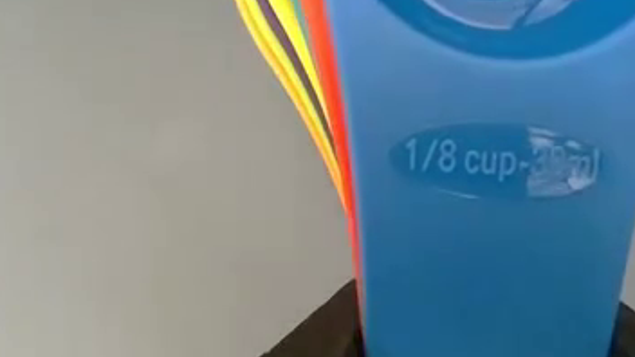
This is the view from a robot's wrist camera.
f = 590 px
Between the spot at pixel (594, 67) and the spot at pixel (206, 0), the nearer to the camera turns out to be the spot at pixel (594, 67).
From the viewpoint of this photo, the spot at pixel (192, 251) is 0.261 m away.
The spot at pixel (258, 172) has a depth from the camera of 0.256 m.
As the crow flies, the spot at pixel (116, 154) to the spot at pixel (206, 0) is 0.075 m.
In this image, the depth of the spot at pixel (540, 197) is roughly 0.068 m.
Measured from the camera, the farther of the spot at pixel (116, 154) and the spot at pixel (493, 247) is the spot at pixel (116, 154).
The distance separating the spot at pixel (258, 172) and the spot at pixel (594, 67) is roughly 0.200 m.
